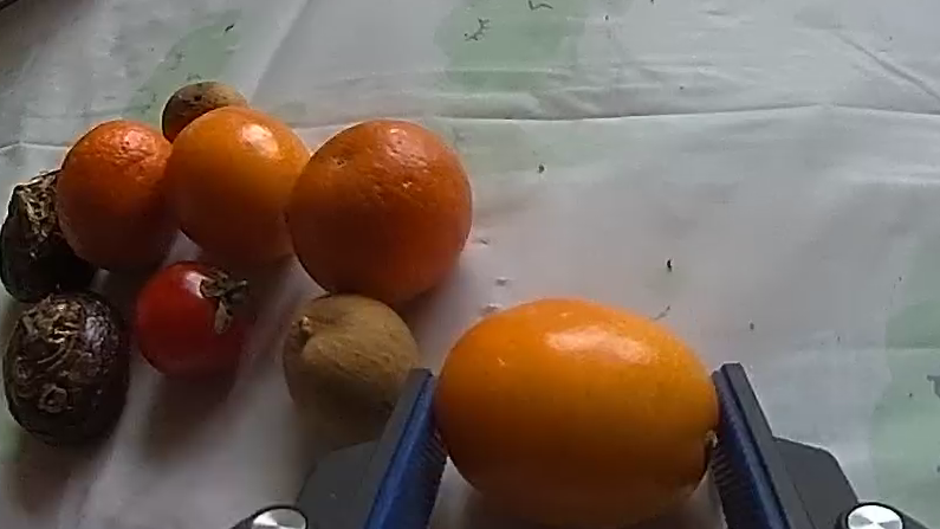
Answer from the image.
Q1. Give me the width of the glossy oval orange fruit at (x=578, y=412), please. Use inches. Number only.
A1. 1.7

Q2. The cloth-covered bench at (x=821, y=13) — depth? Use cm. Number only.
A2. 19.2

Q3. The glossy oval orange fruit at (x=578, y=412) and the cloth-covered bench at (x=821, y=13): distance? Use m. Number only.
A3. 0.142

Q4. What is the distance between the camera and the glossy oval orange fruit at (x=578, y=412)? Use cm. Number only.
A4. 9.9

